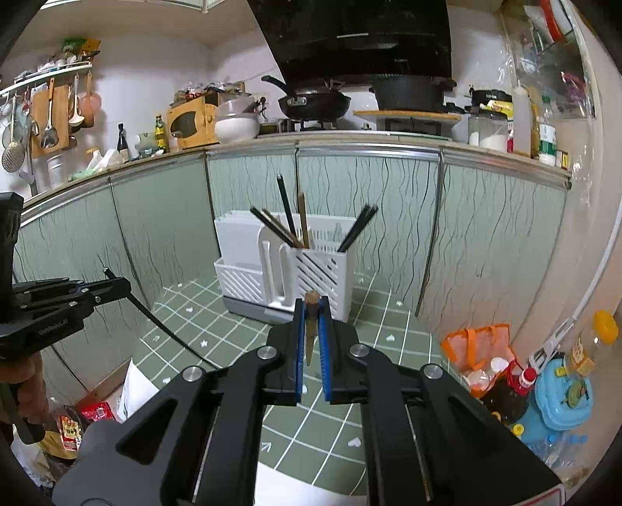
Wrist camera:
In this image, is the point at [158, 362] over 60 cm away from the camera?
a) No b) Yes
a
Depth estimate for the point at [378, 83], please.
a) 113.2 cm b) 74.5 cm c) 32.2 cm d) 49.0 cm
b
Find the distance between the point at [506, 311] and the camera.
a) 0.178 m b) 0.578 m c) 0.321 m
b
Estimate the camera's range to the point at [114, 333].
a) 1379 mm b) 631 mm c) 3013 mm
b
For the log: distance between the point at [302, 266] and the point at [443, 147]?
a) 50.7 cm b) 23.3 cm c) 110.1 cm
a
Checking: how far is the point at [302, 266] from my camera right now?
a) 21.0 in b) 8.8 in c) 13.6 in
c
